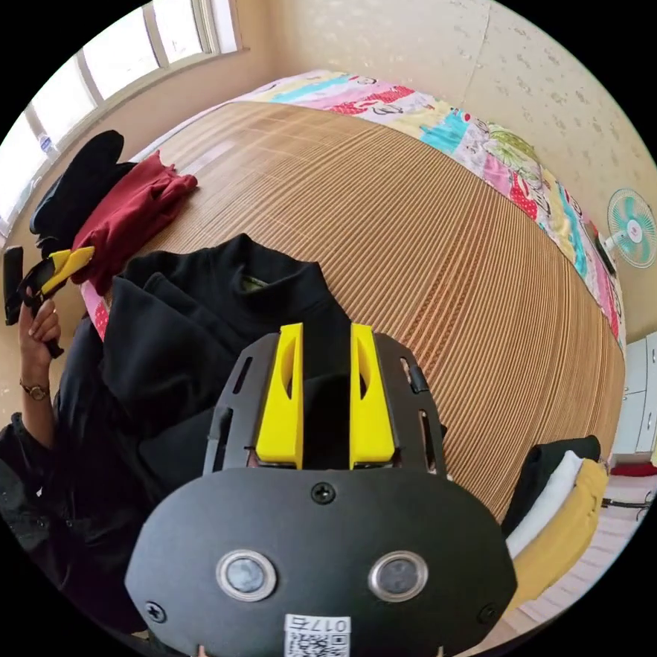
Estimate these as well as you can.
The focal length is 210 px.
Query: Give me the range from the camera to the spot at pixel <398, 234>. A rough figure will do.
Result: About 13 in.
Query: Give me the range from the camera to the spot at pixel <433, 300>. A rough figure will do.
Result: About 12 in.
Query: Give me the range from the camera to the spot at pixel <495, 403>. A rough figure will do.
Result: About 10 in.
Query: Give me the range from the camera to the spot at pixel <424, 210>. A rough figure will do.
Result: About 14 in.
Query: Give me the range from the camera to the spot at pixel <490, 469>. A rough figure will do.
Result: About 9 in.
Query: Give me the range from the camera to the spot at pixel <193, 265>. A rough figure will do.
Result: About 11 in.
